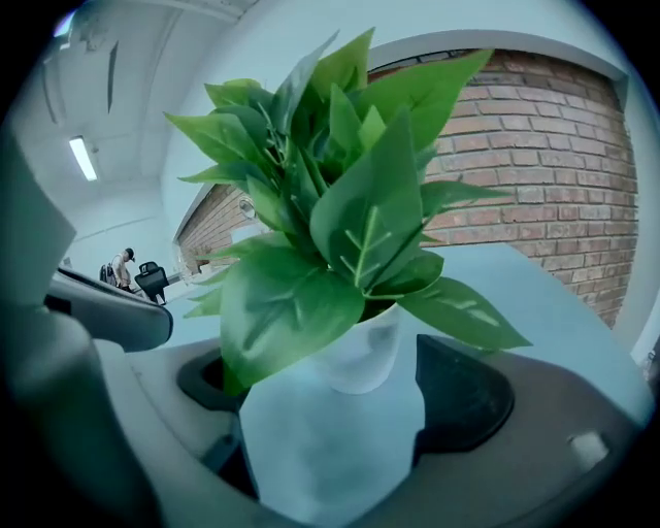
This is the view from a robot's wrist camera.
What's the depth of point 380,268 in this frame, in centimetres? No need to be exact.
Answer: About 10 centimetres.
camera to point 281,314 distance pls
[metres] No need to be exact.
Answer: About 0.08 metres.
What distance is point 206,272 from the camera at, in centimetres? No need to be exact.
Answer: About 101 centimetres.
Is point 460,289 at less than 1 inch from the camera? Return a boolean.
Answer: False
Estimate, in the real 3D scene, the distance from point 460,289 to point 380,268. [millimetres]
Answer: About 56 millimetres.
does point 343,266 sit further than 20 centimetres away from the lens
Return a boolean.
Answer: False
